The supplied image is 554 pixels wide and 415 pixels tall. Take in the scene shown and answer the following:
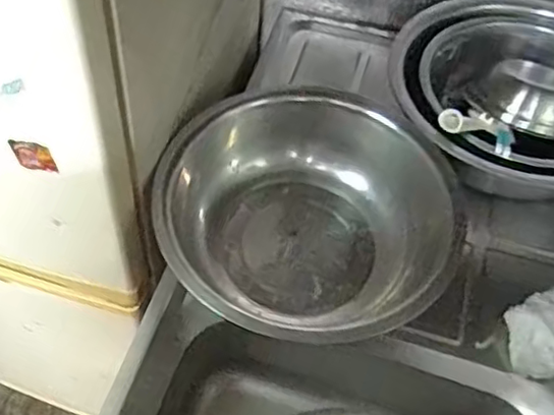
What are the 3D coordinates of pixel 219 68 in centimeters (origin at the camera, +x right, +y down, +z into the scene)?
(-8.2, -19.4, 88.8)

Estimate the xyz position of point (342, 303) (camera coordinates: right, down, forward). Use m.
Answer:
(0.074, 0.111, 0.756)

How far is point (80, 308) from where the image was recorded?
119.0cm

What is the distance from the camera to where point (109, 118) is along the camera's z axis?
0.575 meters

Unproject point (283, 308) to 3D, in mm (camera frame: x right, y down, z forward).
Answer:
(6, 117, 748)

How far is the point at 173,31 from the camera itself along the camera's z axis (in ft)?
2.352

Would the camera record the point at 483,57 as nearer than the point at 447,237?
No

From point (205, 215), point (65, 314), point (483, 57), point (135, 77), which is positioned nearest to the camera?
point (135, 77)

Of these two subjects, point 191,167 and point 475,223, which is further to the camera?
point 475,223

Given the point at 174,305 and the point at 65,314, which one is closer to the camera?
the point at 174,305

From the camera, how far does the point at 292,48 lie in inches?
40.65

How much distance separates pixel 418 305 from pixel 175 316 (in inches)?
10.56

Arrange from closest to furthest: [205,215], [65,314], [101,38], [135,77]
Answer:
[101,38] < [135,77] < [205,215] < [65,314]

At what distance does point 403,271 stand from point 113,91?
14.92 inches

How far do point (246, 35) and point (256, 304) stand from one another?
45.7 cm

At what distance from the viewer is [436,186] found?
733 mm

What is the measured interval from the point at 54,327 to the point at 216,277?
56.4 centimetres

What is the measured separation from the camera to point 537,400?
2.349ft

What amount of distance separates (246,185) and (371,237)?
16.8 centimetres

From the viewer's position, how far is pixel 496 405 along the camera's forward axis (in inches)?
30.66

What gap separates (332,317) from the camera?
73.6 centimetres

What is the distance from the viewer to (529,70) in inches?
36.69

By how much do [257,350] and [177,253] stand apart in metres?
0.241
